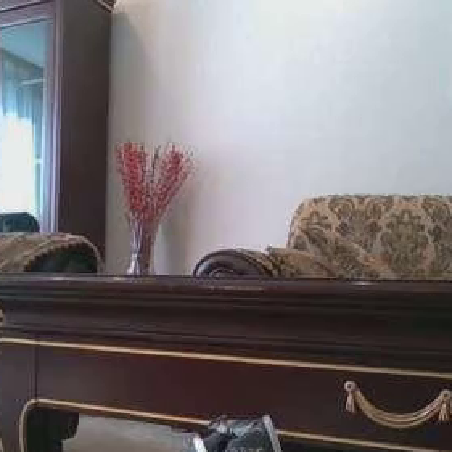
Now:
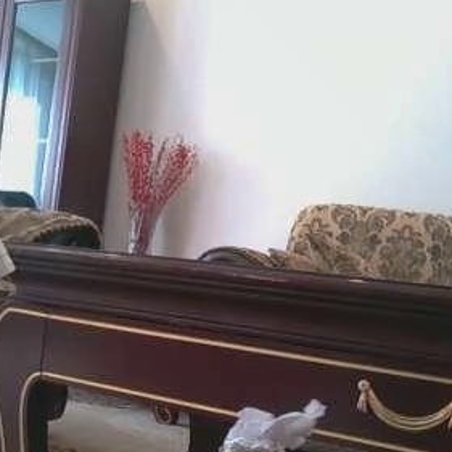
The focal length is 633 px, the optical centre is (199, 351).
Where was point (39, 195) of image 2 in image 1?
[39, 214]
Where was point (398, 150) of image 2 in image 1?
[390, 134]
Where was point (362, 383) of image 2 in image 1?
[348, 384]
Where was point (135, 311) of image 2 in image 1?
[121, 331]
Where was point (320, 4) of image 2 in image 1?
out of view
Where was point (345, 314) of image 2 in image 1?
[324, 316]
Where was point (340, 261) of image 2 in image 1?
[338, 253]
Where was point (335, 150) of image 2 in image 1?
[327, 140]
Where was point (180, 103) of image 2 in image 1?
[170, 110]
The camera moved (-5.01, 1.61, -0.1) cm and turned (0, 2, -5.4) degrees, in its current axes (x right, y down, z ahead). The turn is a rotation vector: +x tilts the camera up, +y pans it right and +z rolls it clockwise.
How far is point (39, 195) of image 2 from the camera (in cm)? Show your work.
Same point in image 1: (39, 214)
Lens distortion: small
With the camera's turn undone = (39, 214) rotated by (0, -2, 5.4) degrees = (29, 197)
Shift in x = 29 - 39 = -10 px
Pixels from centre = 29 - 199 = -170 px
Depth = (focal length * move right - pixels from centre * move ahead) / shift = (633 * (-5.01) - (-170) * (-0.1)) / (-10) = (-3171.33 - 17) / (-10) = -3188.33 / (-10) = 318.8 cm
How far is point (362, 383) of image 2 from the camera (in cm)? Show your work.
Same point in image 1: (348, 384)
Lens distortion: small
With the camera's turn undone = (348, 384) rotated by (0, -2, 5.4) degrees = (321, 396)
Shift in x = 321 - 362 = -41 px
Pixels from centre = 321 - 199 = 122 px
Depth = (focal length * move right - pixels from centre * move ahead) / shift = (633 * (-5.01) - 122 * (-0.1)) / (-41) = (-3171.33 - (-12.2)) / (-41) = -3159.13 / (-41) = 77.1 cm
